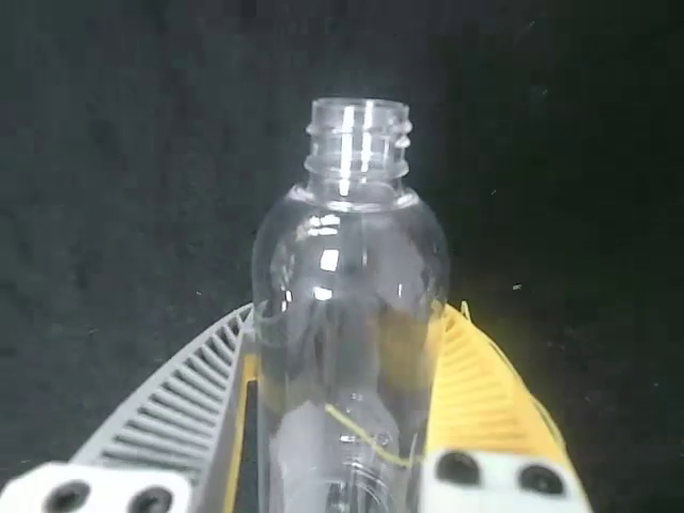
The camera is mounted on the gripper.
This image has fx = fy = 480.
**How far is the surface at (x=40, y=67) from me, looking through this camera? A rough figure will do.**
16 cm

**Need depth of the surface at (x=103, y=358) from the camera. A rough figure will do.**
18 cm

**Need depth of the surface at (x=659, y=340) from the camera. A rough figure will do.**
15 cm

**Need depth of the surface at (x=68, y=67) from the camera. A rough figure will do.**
16 cm

